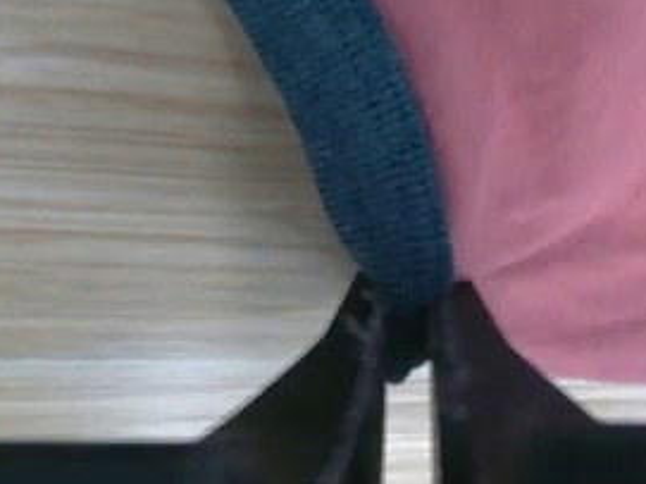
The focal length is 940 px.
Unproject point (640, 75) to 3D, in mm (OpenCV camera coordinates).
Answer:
(49, -26, 140)

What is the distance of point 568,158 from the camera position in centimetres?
14.4

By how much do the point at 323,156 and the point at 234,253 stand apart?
22mm

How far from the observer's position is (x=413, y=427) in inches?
4.53

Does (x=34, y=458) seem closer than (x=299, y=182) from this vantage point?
Yes

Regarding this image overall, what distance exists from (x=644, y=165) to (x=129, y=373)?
8.9cm

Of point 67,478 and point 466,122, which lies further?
point 466,122

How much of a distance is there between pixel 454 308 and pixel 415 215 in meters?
0.023

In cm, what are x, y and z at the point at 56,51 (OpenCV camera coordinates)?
(-3.4, -2.5, 12.5)

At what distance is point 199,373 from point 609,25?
8.5 cm

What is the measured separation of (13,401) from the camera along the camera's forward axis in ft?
0.503

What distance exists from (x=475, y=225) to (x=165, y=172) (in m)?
0.048

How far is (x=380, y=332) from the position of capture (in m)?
0.117

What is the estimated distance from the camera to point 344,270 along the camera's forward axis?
15.1 centimetres

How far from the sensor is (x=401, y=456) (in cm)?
11.6

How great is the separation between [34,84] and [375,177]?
4.8 cm

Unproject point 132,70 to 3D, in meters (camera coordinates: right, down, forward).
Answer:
(-0.025, -0.023, 0.128)

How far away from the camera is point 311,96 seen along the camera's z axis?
13.1 centimetres

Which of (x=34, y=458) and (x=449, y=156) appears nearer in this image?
(x=34, y=458)

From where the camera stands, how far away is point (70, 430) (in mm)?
158

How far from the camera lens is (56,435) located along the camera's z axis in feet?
0.519
